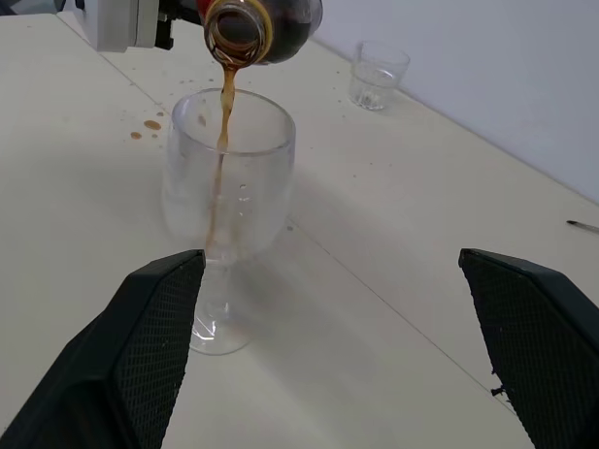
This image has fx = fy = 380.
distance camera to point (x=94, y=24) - 18.0 cm.
